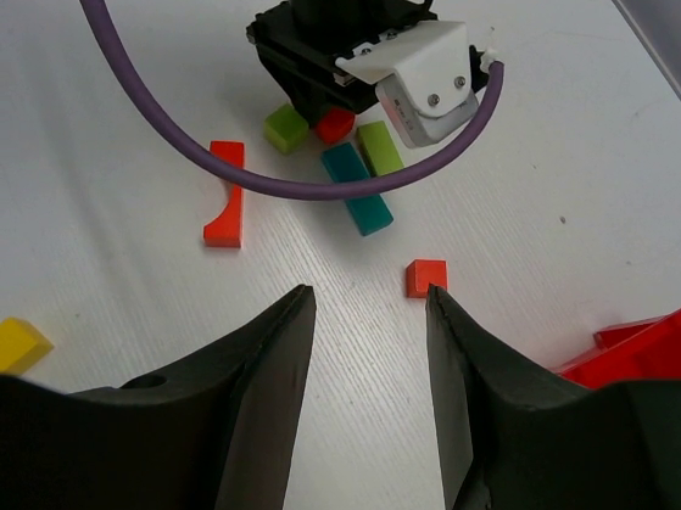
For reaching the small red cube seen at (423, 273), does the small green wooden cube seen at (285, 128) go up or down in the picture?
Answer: down
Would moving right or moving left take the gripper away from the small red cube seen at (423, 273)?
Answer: left
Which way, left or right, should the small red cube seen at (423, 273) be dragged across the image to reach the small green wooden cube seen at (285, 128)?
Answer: left
